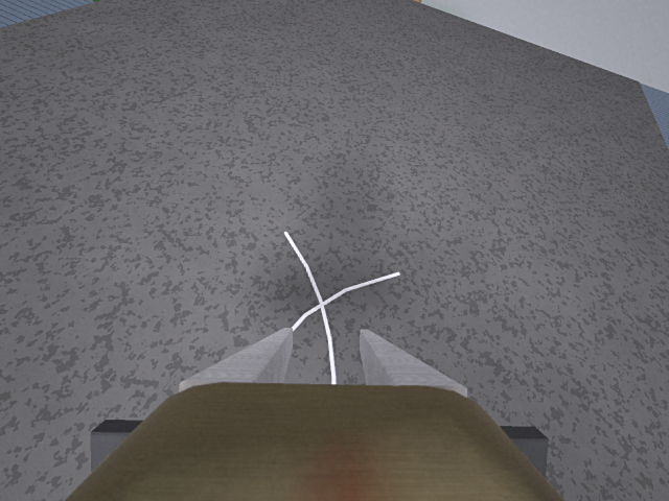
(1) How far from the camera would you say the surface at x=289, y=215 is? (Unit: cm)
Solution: roughly 28.1 centimetres
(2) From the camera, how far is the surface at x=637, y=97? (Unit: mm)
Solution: roughly 594 millimetres
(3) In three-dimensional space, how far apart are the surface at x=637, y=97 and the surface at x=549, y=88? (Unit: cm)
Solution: roughly 23.4 centimetres
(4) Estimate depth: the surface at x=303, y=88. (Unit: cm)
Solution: roughly 41.2 centimetres
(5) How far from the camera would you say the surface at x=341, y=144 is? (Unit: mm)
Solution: roughly 354 millimetres
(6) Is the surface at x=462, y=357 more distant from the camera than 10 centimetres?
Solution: yes
